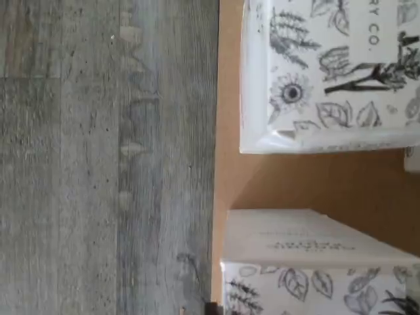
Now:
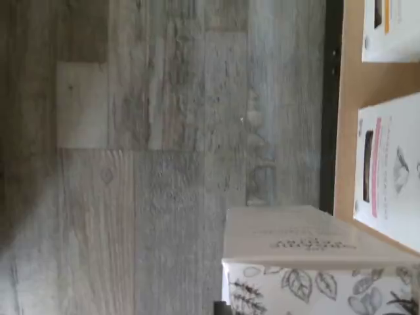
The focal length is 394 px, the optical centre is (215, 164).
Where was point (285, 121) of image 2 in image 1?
[171, 39]
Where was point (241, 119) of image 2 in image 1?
[112, 36]
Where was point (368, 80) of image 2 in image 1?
out of view
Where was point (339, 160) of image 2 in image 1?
[221, 71]
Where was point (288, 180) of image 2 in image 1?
[175, 119]
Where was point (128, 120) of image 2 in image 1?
out of view
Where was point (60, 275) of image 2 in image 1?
out of view
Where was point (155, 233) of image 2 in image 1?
out of view
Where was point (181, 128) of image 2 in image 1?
[31, 47]
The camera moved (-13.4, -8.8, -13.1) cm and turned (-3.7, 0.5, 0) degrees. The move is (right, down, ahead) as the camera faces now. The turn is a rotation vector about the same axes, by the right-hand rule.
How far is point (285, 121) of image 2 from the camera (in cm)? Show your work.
Same point in image 1: (171, 39)
Lens distortion: small
With the camera's turn undone = (171, 39) rotated by (3.7, -0.5, 0) degrees = (166, 10)
Parallax in x = 166 − 285 = -119 px
Pixels from centre = 166 − 215 = -49 px
Depth = (focal length × move right − pixels from centre × move ahead) ÷ parallax = (394 × (-13.4) − (-49) × (-13.1)) ÷ (-119) = (-5279.6 − 641.9) ÷ (-119) = -5921.5 ÷ (-119) = 49.8 cm
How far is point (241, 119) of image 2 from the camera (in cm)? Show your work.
Same point in image 1: (112, 36)
Lens distortion: small
With the camera's turn undone = (112, 36) rotated by (3.7, -0.5, 0) degrees = (106, 7)
Parallax in x = 106 − 241 = -135 px
Pixels from centre = 106 − 215 = -109 px
Depth = (focal length × move right − pixels from centre × move ahead) ÷ parallax = (394 × (-13.4) − (-109) × (-13.1)) ÷ (-135) = (-5279.6 − 1427.9) ÷ (-135) = -6707.5 ÷ (-135) = 49.7 cm
